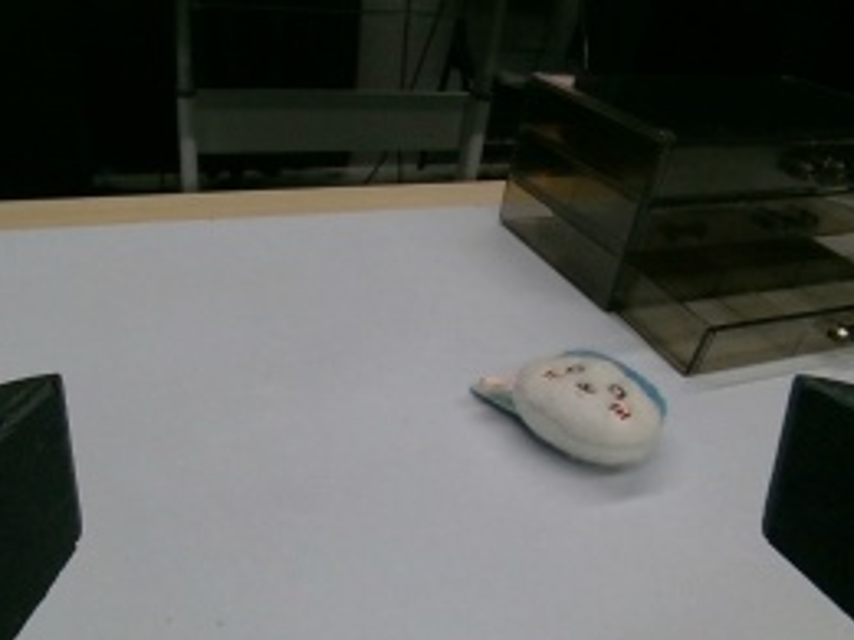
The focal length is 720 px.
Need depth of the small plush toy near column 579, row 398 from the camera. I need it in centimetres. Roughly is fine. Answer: 30 centimetres
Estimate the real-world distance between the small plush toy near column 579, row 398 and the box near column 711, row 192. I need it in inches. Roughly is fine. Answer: 7 inches
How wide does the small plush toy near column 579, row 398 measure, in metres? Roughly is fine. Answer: 0.06 metres
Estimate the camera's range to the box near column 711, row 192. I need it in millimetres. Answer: 395 millimetres
